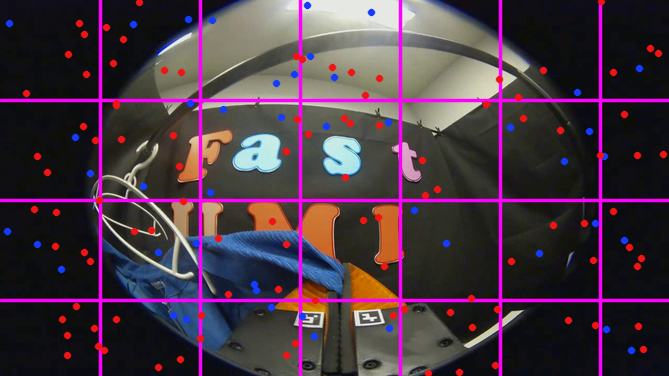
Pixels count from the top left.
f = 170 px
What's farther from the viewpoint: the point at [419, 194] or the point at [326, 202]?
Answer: the point at [419, 194]
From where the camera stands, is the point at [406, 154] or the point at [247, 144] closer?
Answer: the point at [247, 144]
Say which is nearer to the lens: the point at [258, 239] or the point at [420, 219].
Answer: the point at [258, 239]
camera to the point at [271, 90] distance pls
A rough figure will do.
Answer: 48 inches
